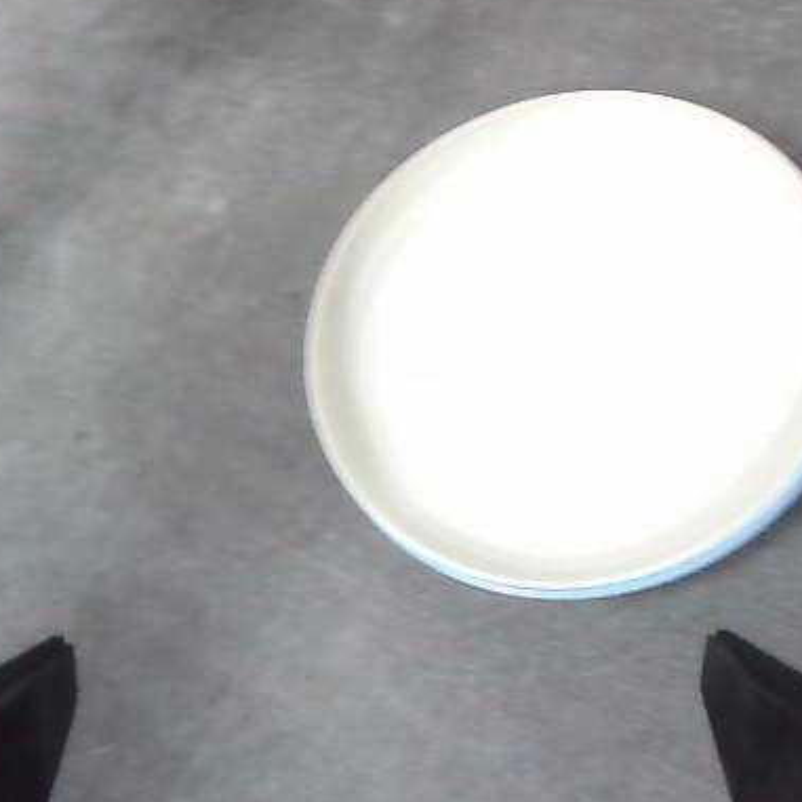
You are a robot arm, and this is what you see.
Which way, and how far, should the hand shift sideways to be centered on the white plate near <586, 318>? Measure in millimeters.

right: 80

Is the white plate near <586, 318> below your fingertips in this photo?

no

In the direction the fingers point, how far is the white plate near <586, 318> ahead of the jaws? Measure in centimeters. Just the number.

27.6

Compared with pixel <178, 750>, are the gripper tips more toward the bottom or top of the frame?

top

